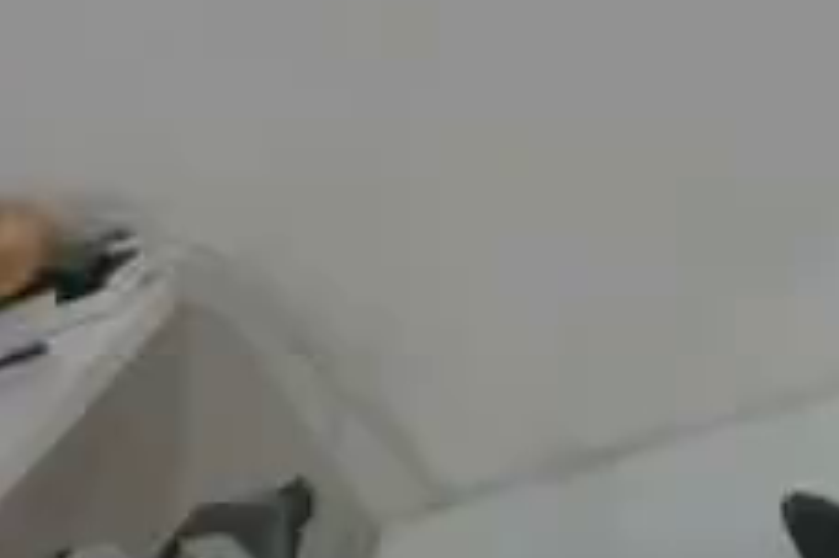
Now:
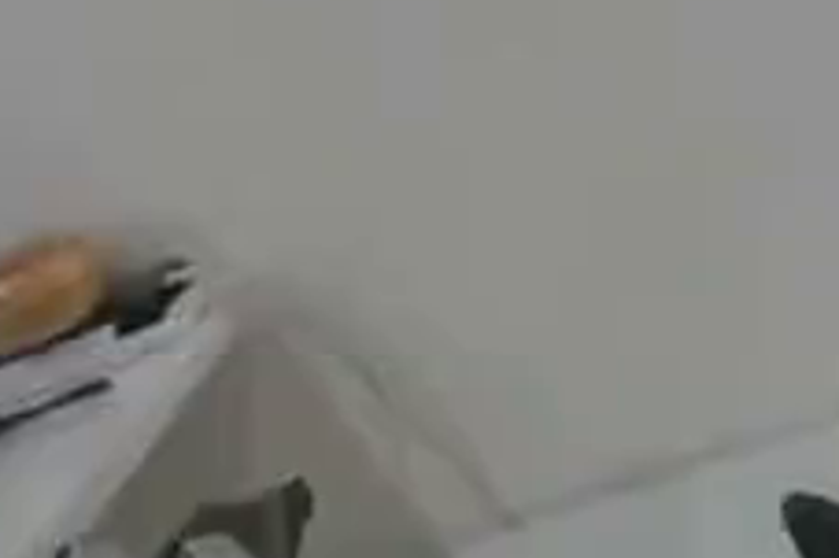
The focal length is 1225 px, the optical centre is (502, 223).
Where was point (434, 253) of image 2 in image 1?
[376, 233]
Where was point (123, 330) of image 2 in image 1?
[63, 297]
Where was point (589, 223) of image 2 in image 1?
[529, 210]
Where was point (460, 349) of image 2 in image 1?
[399, 329]
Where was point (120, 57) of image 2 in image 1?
[73, 27]
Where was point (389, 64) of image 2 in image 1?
[339, 46]
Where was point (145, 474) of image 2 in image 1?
[85, 442]
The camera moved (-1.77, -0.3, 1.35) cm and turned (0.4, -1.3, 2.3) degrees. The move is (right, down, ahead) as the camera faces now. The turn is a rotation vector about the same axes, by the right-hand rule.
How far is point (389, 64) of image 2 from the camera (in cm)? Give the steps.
Same point in image 1: (339, 46)
Lens distortion: small
With the camera's turn undone = (339, 46) rotated by (-0.4, 1.3, -2.3) degrees = (361, 61)
Parallax in x = 361 - 389 = -28 px
Pixels from centre = 361 - 502 = -141 px
Depth = (focal length * move right - pixels from centre * move ahead) / parallax = (1225 * (-1.77) - (-141) * 1.35) / (-28) = (-2168.25 - (-190.35)) / (-28) = -1977.9 / (-28) = 70.6 cm
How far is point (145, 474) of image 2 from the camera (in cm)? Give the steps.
Same point in image 1: (85, 442)
Lens distortion: small
With the camera's turn undone = (85, 442) rotated by (-0.4, 1.3, -2.3) degrees = (124, 465)
Parallax in x = 124 - 145 = -21 px
Pixels from centre = 124 - 502 = -378 px
Depth = (focal length * move right - pixels from centre * move ahead) / parallax = (1225 * (-1.77) - (-378) * 1.35) / (-21) = (-2168.25 - (-510.3)) / (-21) = -1657.95 / (-21) = 79.0 cm
